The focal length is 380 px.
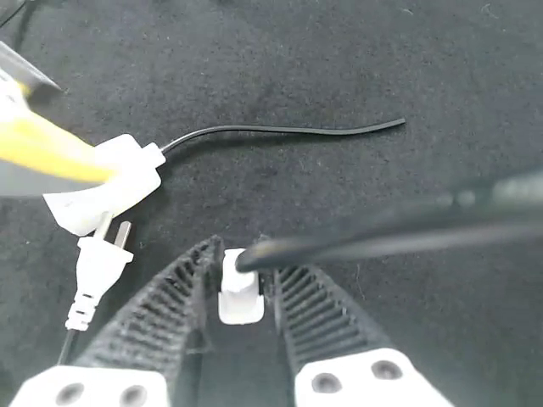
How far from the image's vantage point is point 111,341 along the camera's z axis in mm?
85

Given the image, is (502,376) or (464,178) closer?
(502,376)

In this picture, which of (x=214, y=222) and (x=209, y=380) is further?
(x=214, y=222)

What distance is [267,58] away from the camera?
220mm

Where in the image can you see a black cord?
(381, 229)

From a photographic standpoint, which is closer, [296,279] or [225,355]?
[296,279]

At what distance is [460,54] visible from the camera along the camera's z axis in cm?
22.2

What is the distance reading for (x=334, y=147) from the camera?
203 millimetres

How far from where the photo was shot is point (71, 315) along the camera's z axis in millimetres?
161

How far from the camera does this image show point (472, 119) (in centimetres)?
20.9

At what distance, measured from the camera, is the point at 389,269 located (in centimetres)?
18.4

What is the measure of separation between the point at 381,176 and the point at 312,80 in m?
0.066

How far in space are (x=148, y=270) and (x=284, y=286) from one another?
0.321 ft

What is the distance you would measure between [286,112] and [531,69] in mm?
143

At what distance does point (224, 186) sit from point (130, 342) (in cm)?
11.8

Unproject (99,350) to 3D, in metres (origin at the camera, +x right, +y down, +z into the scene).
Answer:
(-0.036, 0.033, 0.083)

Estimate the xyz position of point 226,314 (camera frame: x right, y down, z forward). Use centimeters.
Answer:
(-1.3, 3.7, 12.3)

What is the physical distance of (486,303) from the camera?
18.0 cm
